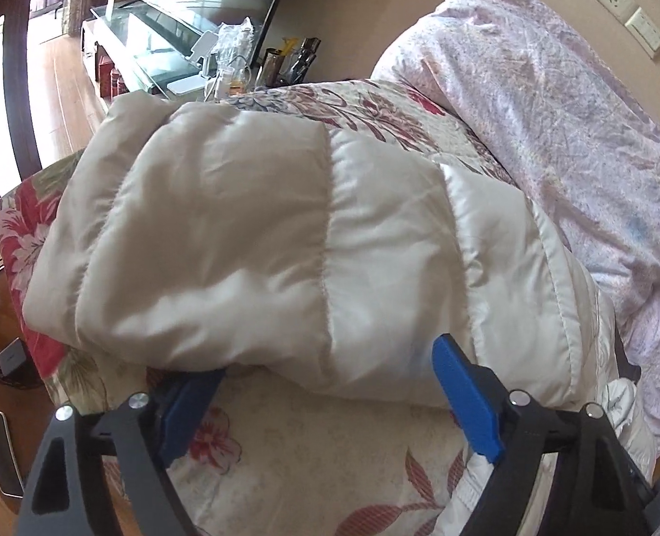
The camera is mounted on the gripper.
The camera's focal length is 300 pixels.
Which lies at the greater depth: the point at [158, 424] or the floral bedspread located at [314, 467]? floral bedspread located at [314, 467]
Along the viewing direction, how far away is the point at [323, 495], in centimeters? 10.4
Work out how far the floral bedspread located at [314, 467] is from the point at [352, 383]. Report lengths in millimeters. 45
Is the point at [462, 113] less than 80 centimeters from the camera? yes
